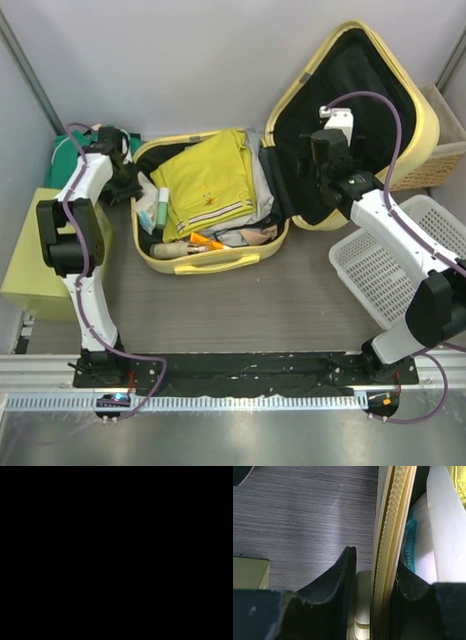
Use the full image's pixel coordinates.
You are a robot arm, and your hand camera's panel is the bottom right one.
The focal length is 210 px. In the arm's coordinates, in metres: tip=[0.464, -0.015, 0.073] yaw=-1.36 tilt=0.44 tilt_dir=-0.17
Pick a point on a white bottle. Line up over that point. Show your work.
White bottle: at (451, 535)
Going straight down, the gripper lands at: (361, 519)
Offset right in the image ≈ 0.033 m
Offset up in the image ≈ 0.034 m (measured parallel to the ground, though from here the point appears below the landing spot)
Image right, in the arm's axes = (cos(yaw), sin(yaw)) = (cos(-1.36), sin(-1.36)) = (0.209, -0.978)
Image up, in the arm's axes = (-sin(yaw), cos(yaw)) = (0.978, 0.209)
Move = offset right × image right + offset up × image up = 0.033 × (0.209, -0.978) + 0.034 × (0.978, 0.209) = (0.040, -0.025) m
Target = tip + move = (0.464, -0.015) + (0.040, -0.025) = (0.504, -0.040) m
Distance to move = √(0.040² + (-0.025)²) = 0.047 m
Already lined up (within 0.02 m)? 0.047 ≥ 0.02, so no
